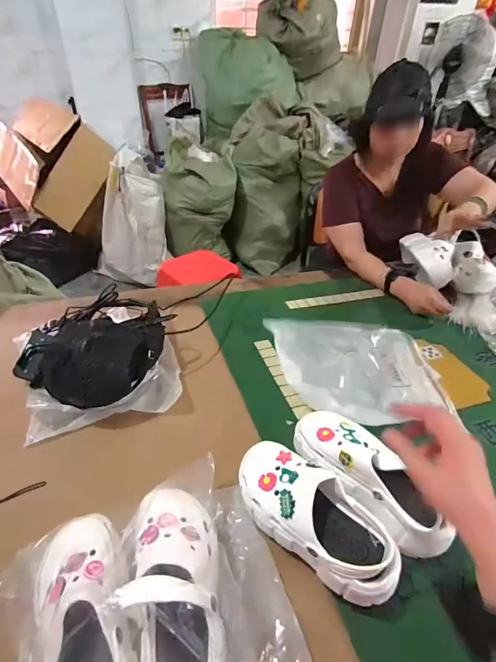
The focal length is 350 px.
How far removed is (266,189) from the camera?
243.2cm

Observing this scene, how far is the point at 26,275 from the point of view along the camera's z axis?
4.511 feet

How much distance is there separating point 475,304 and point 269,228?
170.0 centimetres

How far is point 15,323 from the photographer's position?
34.66 inches

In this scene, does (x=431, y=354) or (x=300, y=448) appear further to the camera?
(x=431, y=354)

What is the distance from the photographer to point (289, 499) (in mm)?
462

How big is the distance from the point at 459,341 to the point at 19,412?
3.859ft

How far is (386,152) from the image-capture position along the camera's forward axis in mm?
1150

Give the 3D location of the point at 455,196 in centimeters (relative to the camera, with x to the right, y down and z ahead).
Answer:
(67.6, -43.6, 120.3)

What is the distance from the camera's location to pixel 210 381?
828mm

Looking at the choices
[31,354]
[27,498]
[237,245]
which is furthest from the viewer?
[237,245]

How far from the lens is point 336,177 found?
49.74 inches

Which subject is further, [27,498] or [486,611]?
[27,498]

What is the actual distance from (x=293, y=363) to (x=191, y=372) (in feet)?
0.820

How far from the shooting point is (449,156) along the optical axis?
3.859 feet

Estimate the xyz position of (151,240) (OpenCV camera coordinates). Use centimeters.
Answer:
(-61.5, -56.6, 219.9)

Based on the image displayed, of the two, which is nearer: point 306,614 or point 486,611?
point 486,611

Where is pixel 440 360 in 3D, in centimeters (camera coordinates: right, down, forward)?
(48.3, 7.7, 89.4)

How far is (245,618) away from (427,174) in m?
1.333

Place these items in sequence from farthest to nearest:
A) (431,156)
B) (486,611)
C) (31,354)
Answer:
1. (431,156)
2. (31,354)
3. (486,611)

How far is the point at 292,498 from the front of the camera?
1.516 feet

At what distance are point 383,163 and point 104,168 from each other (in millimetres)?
1703

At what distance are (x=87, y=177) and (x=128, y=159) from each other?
0.999 ft
